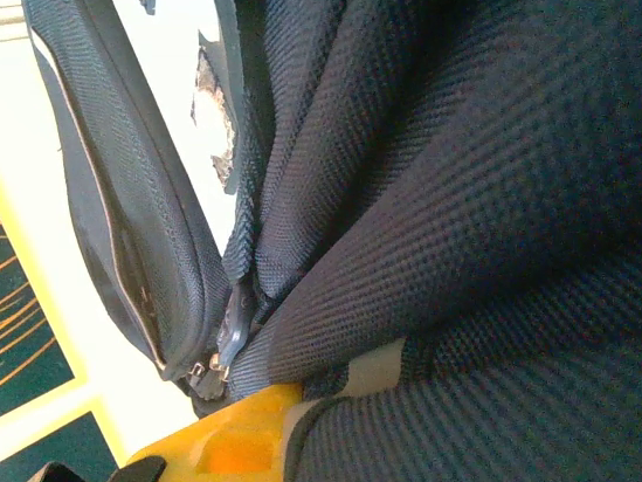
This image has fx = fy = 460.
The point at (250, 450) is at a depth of 70 millimetres.
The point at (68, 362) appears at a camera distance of 512 millimetres.
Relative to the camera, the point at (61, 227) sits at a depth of 515 millimetres.
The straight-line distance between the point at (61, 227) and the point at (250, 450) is 532 millimetres.
